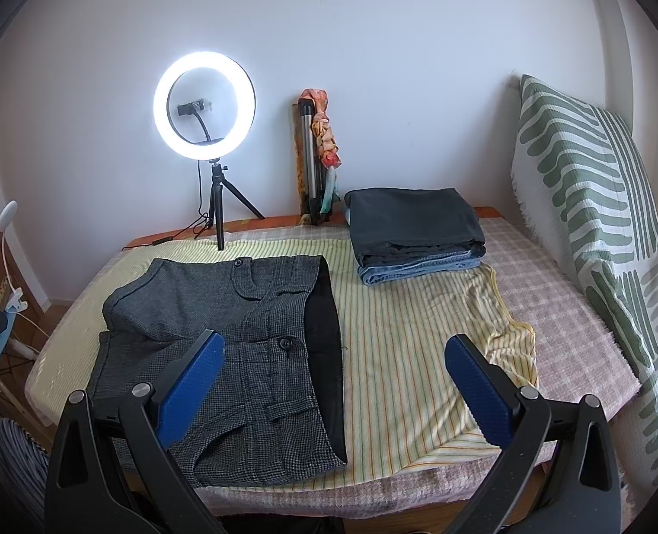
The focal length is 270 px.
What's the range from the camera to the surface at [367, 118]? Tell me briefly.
22.1 in, roughly.
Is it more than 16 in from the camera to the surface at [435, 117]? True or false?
true
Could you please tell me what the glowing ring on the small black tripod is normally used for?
It is normally used to give even lighting for photos or videos.
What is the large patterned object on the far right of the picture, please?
A green-and-white pillow
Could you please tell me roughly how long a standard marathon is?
About 42 kilometres
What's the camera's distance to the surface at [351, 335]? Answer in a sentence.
It's roughly 14.2 in from the lens.
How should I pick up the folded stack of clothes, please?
Support it from underneath, keeping it level
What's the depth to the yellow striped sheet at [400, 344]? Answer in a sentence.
I'd estimate 13.2 in.
